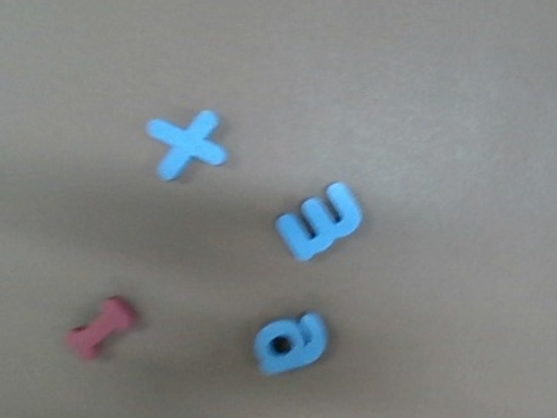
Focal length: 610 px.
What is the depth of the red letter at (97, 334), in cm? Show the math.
Actual size ≈ 3.5 cm
Edge pixels: (76, 354), (131, 304)
Size in pixels = √((131 − 76)² + (354 − 304)²) = 74 px
Depth = focal length × actual size ÷ size in pixels = 610 × 3.5 ÷ 74 = 28.9 cm
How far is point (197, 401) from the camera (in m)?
0.299
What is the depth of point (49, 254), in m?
0.293
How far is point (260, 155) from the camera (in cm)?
29.2
